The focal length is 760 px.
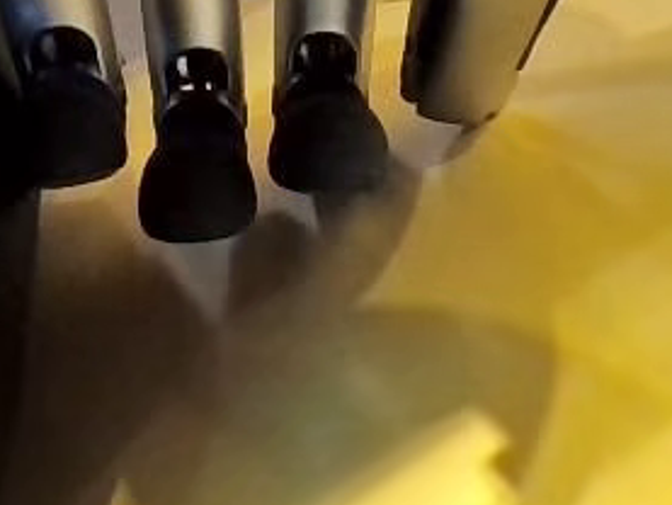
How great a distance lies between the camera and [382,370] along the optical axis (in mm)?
110

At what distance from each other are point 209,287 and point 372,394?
48 mm

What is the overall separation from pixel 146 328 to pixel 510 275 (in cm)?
6.5

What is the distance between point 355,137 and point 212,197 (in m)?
0.025

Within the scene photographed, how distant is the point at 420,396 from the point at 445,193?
1.81 inches

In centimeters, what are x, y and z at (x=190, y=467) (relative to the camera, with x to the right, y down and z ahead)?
(-2.1, 3.0, 10.9)

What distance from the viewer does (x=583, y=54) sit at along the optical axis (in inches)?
6.31

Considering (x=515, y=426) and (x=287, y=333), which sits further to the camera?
(x=287, y=333)

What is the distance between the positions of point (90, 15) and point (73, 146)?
0.065 ft

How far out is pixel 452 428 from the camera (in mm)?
98

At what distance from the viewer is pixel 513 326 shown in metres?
0.109

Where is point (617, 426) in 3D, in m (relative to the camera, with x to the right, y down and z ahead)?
(0.032, 0.020, 0.092)

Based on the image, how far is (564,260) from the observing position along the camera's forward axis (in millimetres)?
114

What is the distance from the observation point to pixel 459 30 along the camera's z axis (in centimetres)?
10.4

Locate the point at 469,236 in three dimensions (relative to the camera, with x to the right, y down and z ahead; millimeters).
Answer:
(22, -3, 127)

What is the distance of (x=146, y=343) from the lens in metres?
0.135

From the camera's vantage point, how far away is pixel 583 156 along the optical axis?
133mm

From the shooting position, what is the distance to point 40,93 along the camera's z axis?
10.8 centimetres

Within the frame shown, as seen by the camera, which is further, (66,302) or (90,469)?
(66,302)

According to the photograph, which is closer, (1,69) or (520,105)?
(1,69)
